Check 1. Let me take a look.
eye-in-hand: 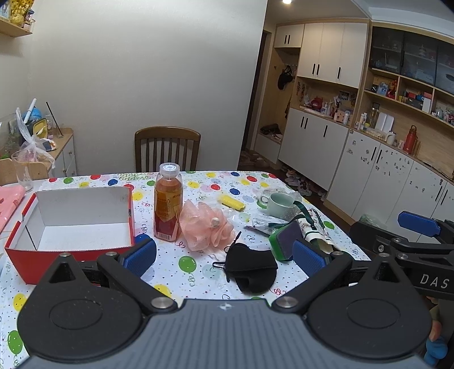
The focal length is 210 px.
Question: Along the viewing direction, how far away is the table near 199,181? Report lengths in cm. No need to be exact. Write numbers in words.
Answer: eighty centimetres

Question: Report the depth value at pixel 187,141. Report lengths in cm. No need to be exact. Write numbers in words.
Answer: one hundred forty-four centimetres

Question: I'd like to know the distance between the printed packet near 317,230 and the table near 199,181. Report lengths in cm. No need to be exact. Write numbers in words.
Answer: forty-six centimetres

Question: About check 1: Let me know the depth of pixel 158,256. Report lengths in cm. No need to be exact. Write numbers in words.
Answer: forty-five centimetres

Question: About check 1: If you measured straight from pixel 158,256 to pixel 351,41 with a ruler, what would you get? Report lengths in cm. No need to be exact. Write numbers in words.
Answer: two hundred sixty-seven centimetres

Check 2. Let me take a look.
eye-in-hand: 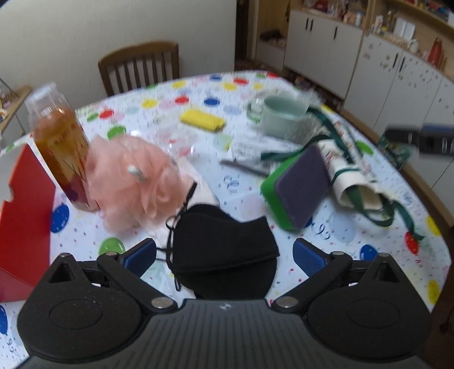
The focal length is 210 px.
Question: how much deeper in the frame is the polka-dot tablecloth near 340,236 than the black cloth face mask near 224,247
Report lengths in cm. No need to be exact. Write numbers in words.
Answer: four centimetres

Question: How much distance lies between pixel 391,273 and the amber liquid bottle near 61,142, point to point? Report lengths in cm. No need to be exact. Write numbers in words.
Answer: thirty centimetres

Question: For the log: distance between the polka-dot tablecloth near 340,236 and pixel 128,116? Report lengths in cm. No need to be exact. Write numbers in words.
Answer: forty-eight centimetres

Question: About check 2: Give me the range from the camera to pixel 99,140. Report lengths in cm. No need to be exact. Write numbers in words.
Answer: twenty-three centimetres

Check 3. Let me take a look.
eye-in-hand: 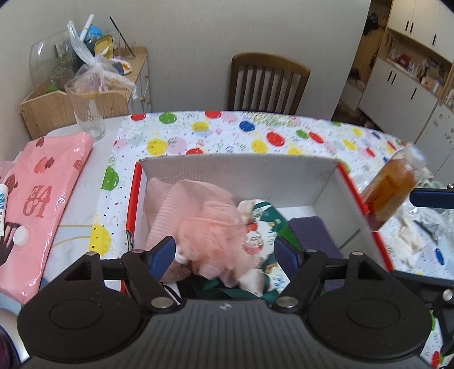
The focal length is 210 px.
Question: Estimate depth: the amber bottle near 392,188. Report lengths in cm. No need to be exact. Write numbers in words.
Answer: twenty-four centimetres

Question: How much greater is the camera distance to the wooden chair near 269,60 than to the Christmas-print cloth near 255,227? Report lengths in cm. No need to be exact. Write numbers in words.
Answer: seventy-two centimetres

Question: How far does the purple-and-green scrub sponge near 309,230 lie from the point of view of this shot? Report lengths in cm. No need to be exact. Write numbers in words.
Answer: twenty-four centimetres

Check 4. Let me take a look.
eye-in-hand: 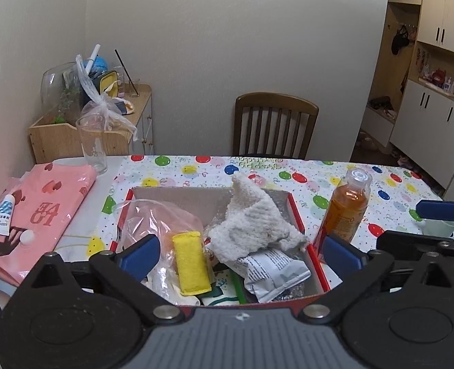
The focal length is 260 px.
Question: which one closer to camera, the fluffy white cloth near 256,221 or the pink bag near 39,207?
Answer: the fluffy white cloth

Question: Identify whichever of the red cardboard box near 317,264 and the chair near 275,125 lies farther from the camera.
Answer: the chair

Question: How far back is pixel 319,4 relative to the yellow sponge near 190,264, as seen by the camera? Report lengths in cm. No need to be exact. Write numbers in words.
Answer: sixty-eight centimetres

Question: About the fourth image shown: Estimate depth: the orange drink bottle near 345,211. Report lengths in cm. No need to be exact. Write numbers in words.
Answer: thirty-eight centimetres

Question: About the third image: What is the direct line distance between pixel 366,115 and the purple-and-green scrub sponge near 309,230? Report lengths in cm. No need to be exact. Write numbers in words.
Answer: two hundred ninety centimetres

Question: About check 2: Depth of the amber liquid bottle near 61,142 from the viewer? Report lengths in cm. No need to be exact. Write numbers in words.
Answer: eighteen centimetres

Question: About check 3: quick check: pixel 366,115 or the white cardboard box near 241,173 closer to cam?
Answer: the white cardboard box near 241,173

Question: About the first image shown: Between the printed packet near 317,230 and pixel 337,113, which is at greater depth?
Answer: pixel 337,113

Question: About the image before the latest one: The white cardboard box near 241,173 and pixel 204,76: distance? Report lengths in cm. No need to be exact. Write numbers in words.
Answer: ninety-seven centimetres

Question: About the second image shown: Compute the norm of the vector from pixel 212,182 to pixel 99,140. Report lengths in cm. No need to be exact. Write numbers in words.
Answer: seventeen centimetres

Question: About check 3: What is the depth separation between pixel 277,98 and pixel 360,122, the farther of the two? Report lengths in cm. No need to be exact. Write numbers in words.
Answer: one hundred eighteen centimetres

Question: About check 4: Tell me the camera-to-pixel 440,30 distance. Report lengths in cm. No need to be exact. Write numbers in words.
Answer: one hundred forty-eight centimetres

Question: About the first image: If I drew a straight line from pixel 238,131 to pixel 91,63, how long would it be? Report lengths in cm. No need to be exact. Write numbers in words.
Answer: one hundred twenty centimetres

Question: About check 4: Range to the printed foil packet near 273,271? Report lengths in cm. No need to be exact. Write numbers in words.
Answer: thirty centimetres

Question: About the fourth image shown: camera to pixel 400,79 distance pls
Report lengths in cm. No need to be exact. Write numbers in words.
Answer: two hundred forty-eight centimetres

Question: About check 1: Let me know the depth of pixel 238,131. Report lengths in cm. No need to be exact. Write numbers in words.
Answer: one hundred sixty-five centimetres

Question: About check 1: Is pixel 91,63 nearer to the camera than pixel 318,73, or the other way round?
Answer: pixel 91,63

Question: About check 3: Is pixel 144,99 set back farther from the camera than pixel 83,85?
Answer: yes

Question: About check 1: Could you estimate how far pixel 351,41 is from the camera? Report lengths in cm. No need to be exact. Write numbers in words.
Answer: one hundred sixty-three centimetres

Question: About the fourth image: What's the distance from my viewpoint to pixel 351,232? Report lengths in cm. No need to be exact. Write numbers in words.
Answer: thirty-nine centimetres

